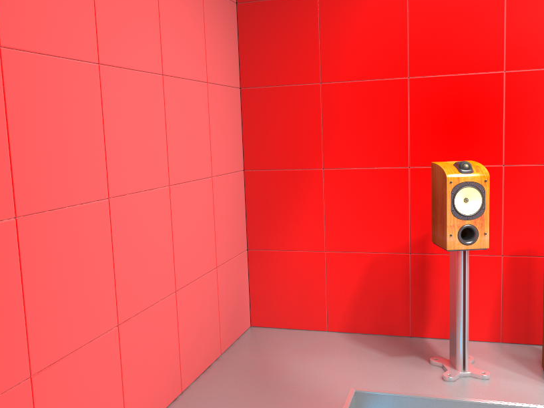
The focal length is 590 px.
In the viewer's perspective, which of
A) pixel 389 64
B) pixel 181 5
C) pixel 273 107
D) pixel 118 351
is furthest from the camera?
pixel 273 107

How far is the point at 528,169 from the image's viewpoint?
318 cm

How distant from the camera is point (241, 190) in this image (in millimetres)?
3621

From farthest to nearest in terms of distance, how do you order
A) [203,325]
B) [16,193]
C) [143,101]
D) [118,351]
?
[203,325], [143,101], [118,351], [16,193]

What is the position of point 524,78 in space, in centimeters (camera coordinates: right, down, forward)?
(133, -66, 313)

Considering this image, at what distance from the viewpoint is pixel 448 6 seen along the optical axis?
10.5 ft

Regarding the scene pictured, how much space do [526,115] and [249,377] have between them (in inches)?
78.6

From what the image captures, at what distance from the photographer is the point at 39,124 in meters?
1.87

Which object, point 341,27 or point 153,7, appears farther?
point 341,27

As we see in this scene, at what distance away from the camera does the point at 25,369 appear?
5.93ft

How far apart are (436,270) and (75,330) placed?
2.11 metres

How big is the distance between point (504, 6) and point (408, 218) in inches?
48.5

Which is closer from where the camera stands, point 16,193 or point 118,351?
point 16,193

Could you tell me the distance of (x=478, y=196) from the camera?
277cm

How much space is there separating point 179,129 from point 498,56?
1.73 m

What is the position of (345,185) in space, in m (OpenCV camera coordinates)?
(0.43, -0.11, 3.49)

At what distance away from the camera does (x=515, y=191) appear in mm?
3215

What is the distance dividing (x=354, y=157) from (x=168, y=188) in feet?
4.02

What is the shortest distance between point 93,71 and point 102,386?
116 centimetres

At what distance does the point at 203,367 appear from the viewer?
3083mm

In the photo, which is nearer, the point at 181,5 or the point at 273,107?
the point at 181,5

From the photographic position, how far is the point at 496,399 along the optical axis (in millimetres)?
2649

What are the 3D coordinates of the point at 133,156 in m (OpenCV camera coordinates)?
(-0.57, -0.19, 2.41)
